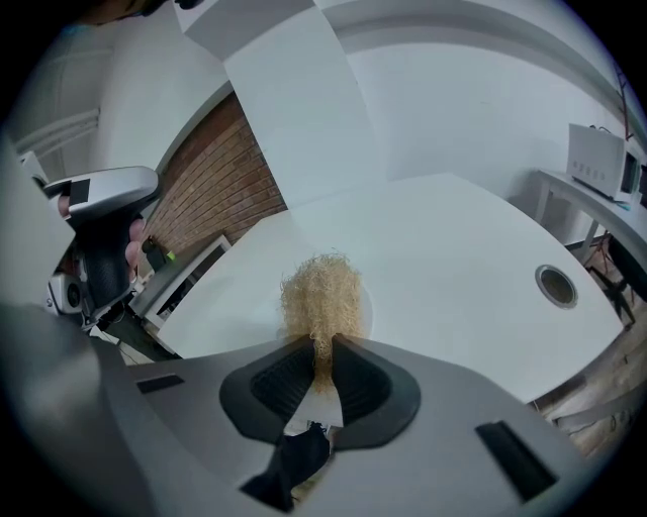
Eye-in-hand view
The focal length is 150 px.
How far away does the tan scrubber located at (321, 294) sit from the point where this was shot? (Unit: centimetres)
10.7
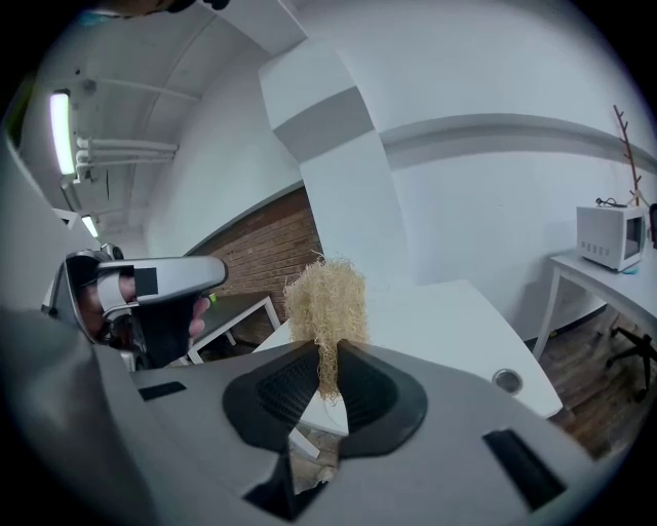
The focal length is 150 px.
How far away does pixel (284, 337) sit from the point where this was shot? (Unit: centimetres)
52.9
